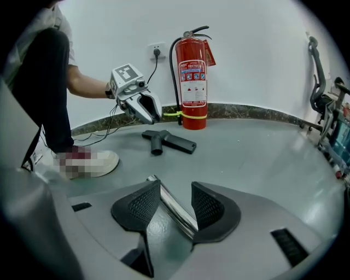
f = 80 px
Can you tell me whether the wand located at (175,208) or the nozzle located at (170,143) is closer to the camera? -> Closer: the wand
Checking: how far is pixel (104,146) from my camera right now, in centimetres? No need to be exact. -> Estimated at 36 centimetres.
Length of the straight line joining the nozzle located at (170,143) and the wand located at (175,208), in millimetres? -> Approximately 209 millimetres.
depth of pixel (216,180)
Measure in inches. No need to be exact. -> Pixel (216,180) sits about 7 inches away.
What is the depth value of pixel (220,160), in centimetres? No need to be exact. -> Close to 24 centimetres.
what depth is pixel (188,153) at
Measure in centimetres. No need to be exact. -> Depth: 28 centimetres.
